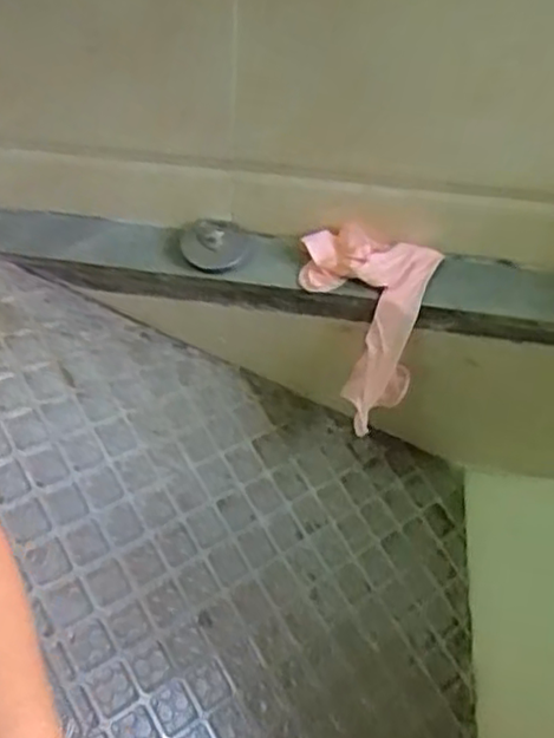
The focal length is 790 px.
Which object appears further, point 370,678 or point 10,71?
point 370,678

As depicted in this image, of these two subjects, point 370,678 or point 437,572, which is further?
point 437,572

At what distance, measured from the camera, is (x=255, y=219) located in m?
0.520

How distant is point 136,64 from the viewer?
0.445 meters

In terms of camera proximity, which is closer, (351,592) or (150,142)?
(150,142)

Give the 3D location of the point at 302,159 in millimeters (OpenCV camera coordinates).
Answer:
(16, -128, 482)

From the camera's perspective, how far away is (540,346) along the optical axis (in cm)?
52.6

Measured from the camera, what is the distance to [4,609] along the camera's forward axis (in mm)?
314

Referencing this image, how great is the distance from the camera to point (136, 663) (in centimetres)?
43.1

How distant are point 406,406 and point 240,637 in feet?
0.720

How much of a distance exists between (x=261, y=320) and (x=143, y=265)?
8.8 cm

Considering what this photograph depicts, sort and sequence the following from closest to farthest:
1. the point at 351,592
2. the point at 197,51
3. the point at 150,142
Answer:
the point at 197,51, the point at 150,142, the point at 351,592

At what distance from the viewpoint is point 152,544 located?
477mm

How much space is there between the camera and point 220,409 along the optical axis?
1.819 ft

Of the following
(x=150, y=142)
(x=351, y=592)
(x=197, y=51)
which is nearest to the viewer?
(x=197, y=51)

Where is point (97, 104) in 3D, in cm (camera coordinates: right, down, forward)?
(-10.9, -16.0, 46.6)

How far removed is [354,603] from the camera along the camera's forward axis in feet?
1.760

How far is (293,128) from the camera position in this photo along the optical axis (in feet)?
1.530

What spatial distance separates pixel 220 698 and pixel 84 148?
338 mm

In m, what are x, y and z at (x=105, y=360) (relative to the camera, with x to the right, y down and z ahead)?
(-0.115, -0.006, 0.521)

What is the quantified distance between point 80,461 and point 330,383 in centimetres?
19.9

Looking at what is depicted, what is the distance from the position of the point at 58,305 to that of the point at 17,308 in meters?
0.030

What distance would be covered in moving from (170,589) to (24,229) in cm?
25.4
